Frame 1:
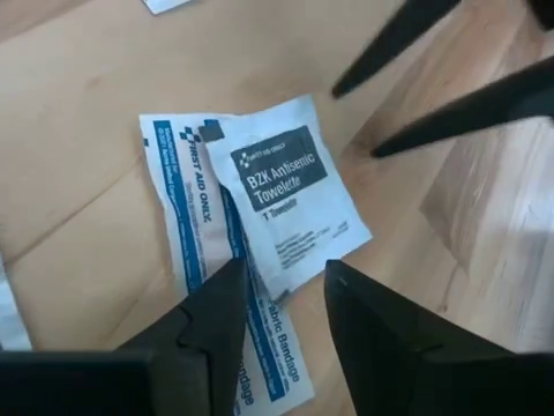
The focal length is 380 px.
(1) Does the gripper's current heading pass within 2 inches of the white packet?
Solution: yes
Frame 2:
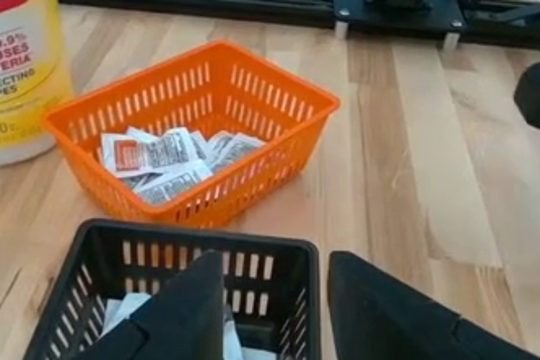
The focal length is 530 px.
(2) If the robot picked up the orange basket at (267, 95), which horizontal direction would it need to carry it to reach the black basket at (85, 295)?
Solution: left
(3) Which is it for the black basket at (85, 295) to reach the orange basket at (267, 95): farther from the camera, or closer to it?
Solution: farther
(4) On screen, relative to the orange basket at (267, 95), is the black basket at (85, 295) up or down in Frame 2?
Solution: down
